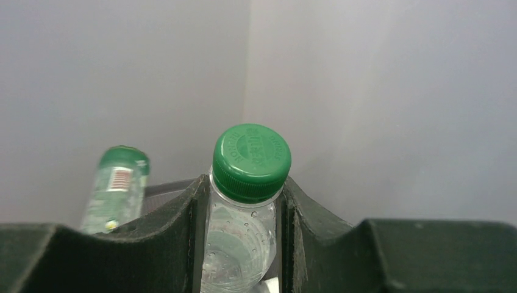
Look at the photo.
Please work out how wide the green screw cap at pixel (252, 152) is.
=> 30 millimeters
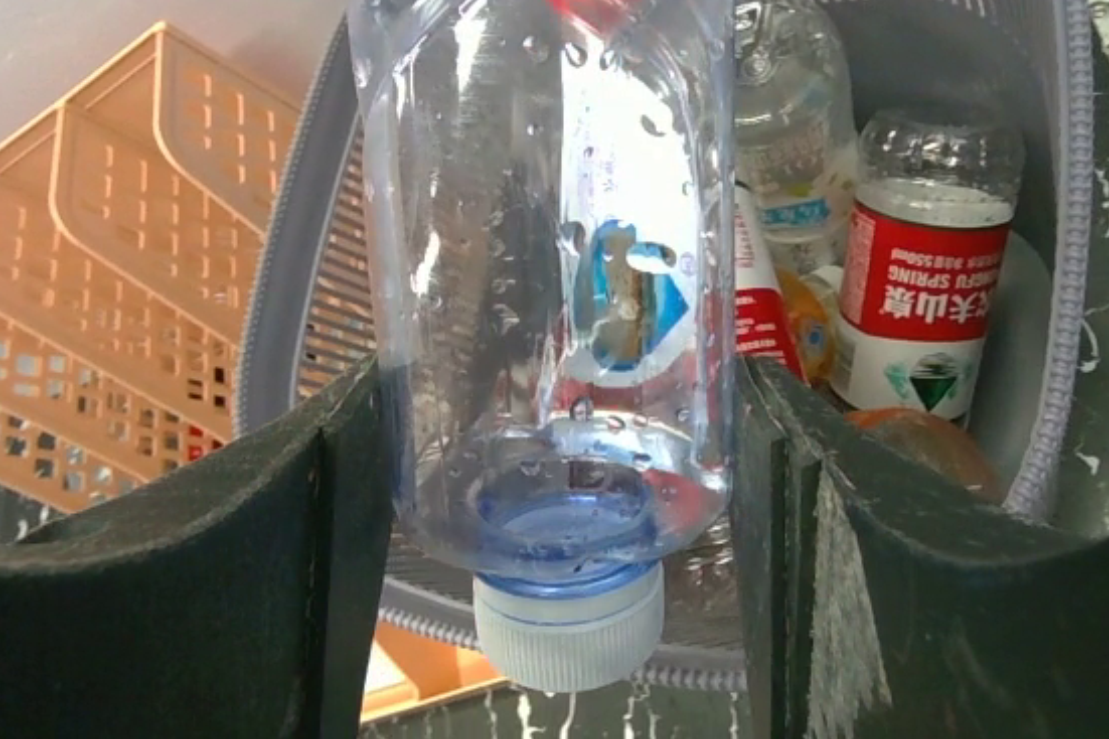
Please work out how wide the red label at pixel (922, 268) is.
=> 59 millimeters
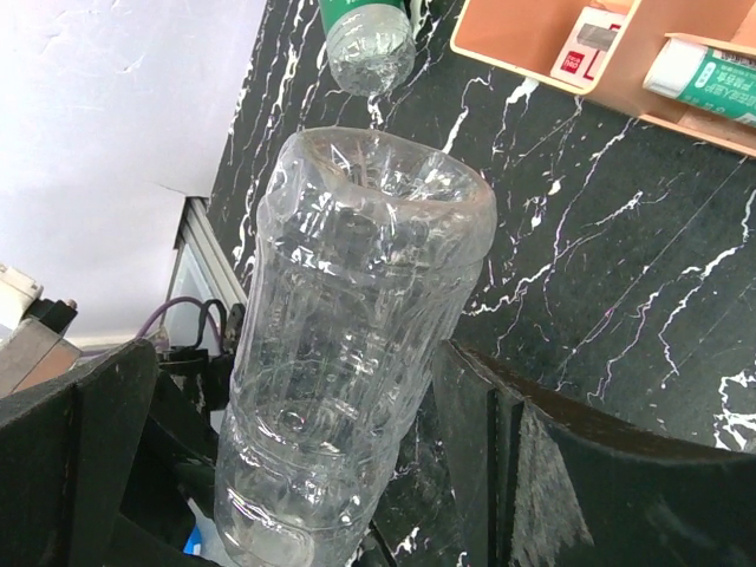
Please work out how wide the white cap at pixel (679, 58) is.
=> 15 millimeters
